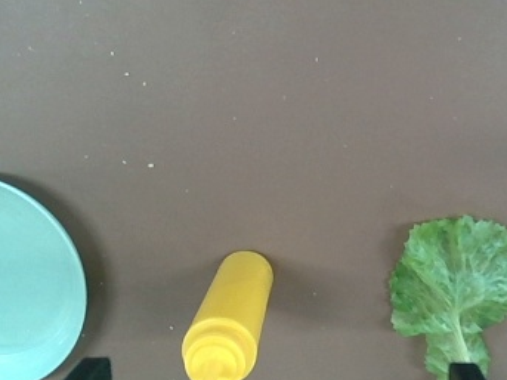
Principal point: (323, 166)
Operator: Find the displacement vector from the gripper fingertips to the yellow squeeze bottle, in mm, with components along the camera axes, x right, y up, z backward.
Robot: -51, -45, -186
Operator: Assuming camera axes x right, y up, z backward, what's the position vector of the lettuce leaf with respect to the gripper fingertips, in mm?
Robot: 124, -28, -302
